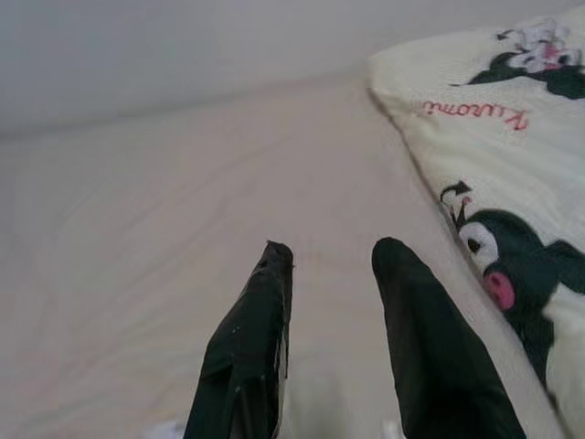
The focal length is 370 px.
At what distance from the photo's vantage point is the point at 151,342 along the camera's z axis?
1.453 feet

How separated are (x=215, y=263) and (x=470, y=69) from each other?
54.5 cm

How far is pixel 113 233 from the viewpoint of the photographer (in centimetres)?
58.0

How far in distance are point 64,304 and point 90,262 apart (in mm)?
69

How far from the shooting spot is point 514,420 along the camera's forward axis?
5.8 centimetres

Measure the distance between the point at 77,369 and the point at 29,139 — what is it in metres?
0.660

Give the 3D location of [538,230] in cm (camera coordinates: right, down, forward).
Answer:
(26.5, 1.0, 40.7)

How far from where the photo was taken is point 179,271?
51.0 centimetres

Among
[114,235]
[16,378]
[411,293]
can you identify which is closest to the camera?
[411,293]

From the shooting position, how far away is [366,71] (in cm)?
79.9

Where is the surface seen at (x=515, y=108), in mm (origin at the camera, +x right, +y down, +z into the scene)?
(324, -167, 549)

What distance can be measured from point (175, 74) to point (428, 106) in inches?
21.74

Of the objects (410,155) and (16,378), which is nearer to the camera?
(16,378)

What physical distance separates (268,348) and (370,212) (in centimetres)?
47.7

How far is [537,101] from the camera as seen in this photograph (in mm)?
555

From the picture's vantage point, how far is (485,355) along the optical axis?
0.065 metres

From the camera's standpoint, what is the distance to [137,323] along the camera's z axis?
0.463 meters

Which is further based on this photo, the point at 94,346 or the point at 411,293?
the point at 94,346

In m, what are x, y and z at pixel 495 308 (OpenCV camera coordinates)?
(0.215, 0.095, 0.402)

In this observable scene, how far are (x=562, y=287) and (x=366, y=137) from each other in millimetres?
383

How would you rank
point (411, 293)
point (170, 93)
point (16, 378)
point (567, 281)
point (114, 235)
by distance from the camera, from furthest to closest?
1. point (170, 93)
2. point (114, 235)
3. point (16, 378)
4. point (567, 281)
5. point (411, 293)

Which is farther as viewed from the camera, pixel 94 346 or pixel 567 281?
pixel 94 346

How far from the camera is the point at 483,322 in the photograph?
39.5 centimetres
